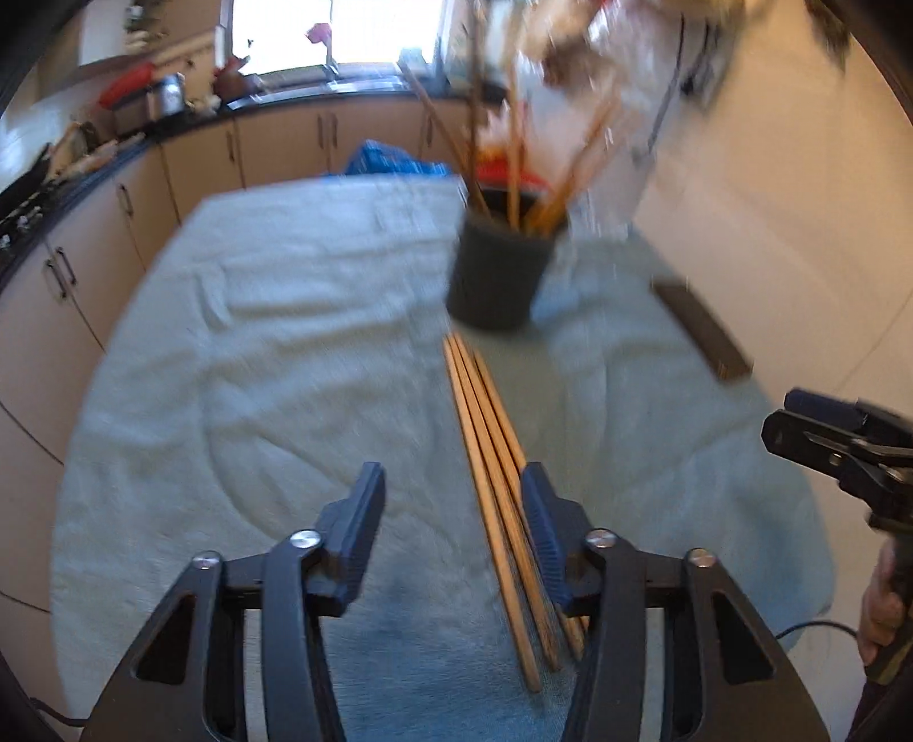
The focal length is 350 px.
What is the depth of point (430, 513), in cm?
18.8
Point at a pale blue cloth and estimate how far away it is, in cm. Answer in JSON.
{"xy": [274, 357], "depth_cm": 23.8}
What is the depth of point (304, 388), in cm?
22.6
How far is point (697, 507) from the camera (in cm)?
20.6
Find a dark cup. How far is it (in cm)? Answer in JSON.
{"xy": [499, 266], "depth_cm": 23.4}
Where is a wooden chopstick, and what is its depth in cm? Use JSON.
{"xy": [483, 488], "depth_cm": 19.9}
